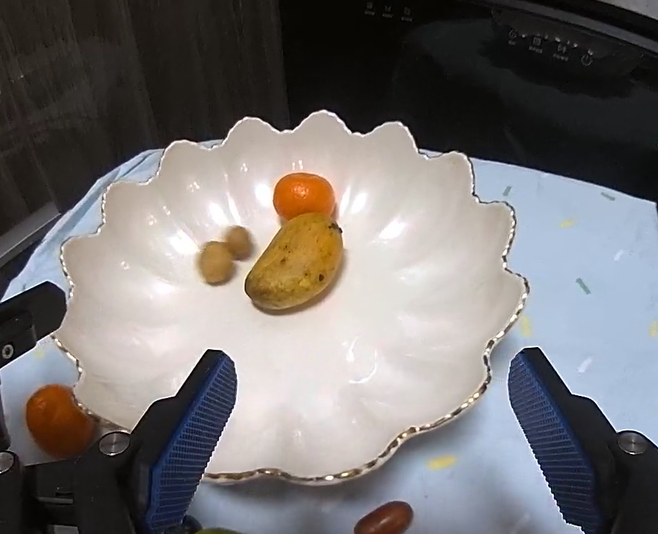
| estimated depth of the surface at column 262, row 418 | 23.3 centimetres |
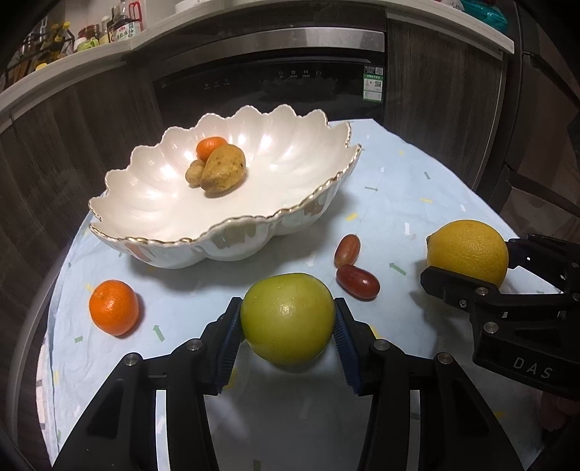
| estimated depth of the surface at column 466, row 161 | 41.8 centimetres |
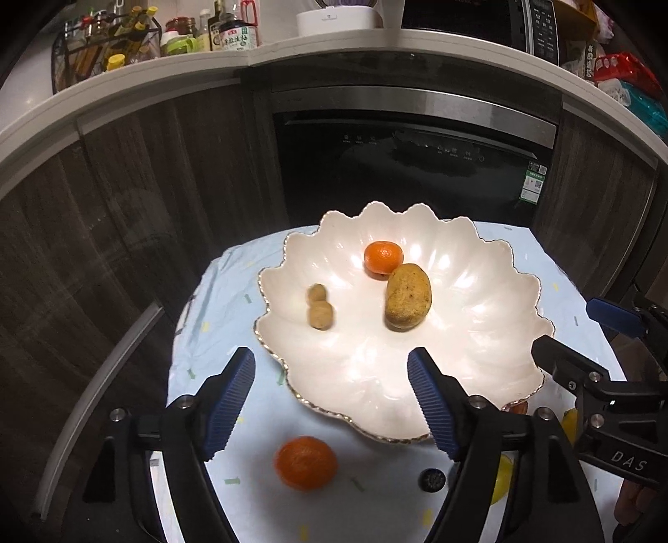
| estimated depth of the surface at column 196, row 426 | 6.3 centimetres |
